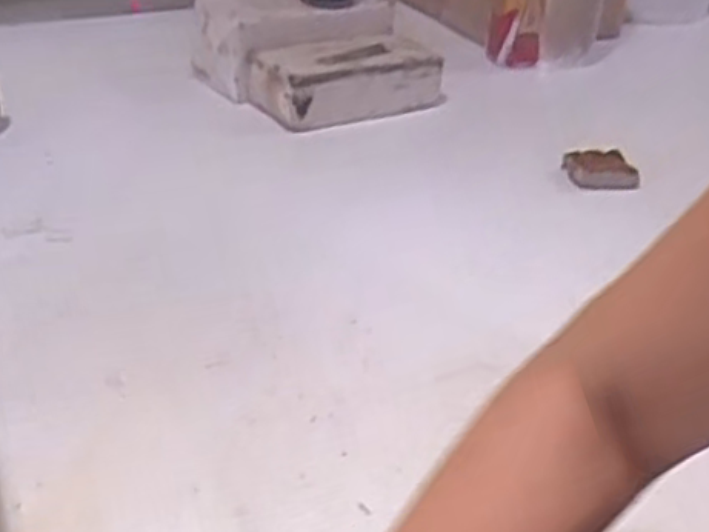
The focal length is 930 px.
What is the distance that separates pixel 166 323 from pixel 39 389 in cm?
11.4

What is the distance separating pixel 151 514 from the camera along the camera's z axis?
1.735ft

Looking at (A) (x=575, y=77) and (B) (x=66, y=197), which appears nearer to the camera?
(B) (x=66, y=197)

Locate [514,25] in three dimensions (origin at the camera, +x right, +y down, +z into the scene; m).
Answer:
(0.210, -0.312, 1.239)

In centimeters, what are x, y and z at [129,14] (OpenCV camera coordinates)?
(-31.1, -34.6, 134.4)

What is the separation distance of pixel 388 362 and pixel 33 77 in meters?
0.64

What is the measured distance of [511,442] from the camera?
1.246ft

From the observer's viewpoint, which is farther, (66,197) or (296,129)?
(296,129)

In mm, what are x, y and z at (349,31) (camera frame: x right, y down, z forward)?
(-4, -270, 1108)

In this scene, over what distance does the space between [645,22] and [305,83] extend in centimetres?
71.6

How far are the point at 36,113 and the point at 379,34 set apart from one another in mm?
398

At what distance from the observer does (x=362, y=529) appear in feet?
1.72

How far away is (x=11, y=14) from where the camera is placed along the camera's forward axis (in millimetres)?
1265

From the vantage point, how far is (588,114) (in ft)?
4.26

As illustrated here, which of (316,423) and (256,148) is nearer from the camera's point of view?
(316,423)

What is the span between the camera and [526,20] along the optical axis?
1240 millimetres

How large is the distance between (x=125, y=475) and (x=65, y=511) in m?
0.04

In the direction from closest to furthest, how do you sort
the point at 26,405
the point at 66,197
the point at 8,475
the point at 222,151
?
the point at 8,475
the point at 26,405
the point at 66,197
the point at 222,151

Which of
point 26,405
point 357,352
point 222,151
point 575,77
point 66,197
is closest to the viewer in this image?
point 26,405

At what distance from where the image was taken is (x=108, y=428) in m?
0.58

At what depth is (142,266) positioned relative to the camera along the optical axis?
76.3 centimetres

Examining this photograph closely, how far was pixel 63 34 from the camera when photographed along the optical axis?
1.27 metres

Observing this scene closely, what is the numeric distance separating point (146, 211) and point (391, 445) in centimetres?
35.1
